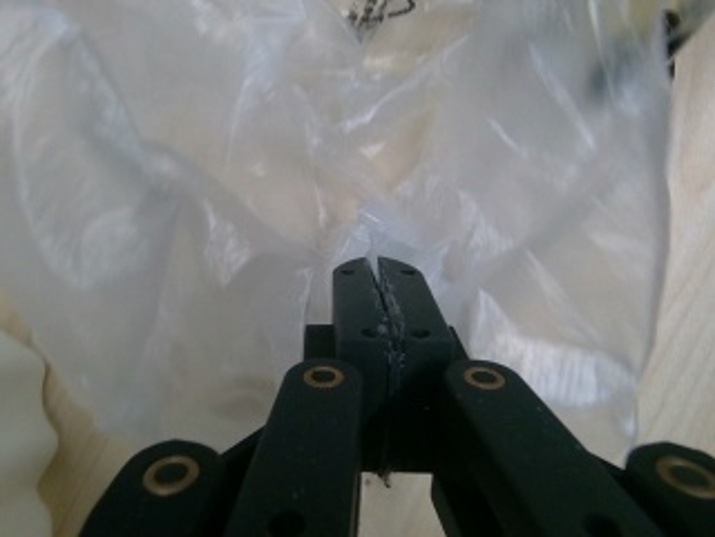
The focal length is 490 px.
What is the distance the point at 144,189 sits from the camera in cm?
13.3

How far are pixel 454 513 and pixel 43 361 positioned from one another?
0.110 metres

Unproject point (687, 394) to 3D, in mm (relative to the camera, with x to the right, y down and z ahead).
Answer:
(92, 35, 140)

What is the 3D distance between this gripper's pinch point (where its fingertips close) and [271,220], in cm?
3.9

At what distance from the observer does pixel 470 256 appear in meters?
0.131

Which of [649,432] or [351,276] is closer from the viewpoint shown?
[351,276]

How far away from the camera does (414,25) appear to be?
14.8 centimetres

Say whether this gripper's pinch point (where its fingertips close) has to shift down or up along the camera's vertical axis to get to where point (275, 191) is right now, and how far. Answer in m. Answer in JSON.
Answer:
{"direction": "up", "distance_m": 0.029}

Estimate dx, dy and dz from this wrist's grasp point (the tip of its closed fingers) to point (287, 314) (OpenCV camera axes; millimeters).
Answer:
(-22, 4, 13)

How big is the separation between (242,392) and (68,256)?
60 millimetres

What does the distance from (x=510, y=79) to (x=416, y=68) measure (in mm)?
28

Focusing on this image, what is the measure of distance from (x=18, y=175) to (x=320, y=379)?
0.376ft

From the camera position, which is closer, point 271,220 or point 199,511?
point 199,511

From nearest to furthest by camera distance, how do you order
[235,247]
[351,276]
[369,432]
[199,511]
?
[199,511] < [369,432] < [351,276] < [235,247]

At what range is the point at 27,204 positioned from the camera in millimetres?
130

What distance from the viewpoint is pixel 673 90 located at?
15.1 cm

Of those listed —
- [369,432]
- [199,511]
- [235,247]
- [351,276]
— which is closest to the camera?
[199,511]

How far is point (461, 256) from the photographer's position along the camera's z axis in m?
0.131

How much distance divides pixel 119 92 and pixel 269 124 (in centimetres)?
4.5

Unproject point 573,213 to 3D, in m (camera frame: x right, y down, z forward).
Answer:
(0.056, -0.014, 0.129)

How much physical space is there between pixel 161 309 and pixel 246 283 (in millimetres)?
23

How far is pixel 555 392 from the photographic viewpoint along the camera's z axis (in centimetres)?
12.4

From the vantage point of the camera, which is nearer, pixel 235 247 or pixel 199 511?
pixel 199 511

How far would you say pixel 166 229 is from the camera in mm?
131

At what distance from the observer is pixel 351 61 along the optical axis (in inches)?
5.42

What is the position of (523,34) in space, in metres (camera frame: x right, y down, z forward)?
(0.050, -0.070, 0.148)

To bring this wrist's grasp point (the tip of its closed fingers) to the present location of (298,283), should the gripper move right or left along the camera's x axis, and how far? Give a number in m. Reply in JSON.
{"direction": "left", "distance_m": 0.019}
